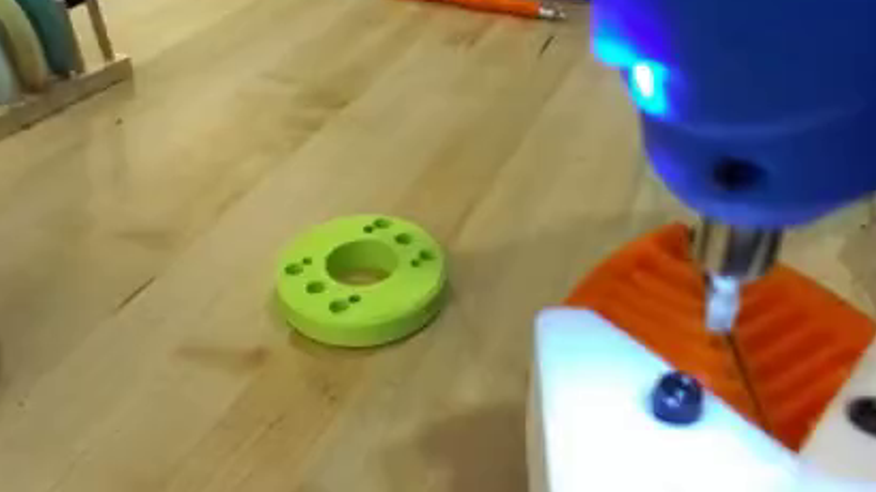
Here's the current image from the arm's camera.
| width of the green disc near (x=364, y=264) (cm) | 8 |
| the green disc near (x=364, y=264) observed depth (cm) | 42 |
